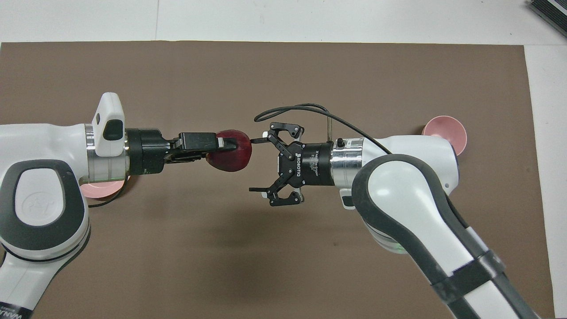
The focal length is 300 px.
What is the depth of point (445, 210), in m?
0.329
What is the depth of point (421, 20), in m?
0.952
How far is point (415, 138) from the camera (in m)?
0.459
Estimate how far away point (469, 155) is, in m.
0.887
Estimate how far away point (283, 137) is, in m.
0.888
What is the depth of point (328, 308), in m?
0.824
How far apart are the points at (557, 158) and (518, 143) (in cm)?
11.7
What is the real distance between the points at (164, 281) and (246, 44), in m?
0.726
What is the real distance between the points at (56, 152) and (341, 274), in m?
0.720
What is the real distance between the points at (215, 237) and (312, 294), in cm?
31.0
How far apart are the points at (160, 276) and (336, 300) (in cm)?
48.5
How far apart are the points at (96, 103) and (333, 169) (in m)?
0.771
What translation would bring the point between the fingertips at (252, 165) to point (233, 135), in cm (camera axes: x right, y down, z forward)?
-3.2, -5.4, -3.7
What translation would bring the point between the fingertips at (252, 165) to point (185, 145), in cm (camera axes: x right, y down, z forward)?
-9.0, -3.2, -12.8
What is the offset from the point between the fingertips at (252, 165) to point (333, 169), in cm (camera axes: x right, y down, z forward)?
14.2, 0.5, -9.2
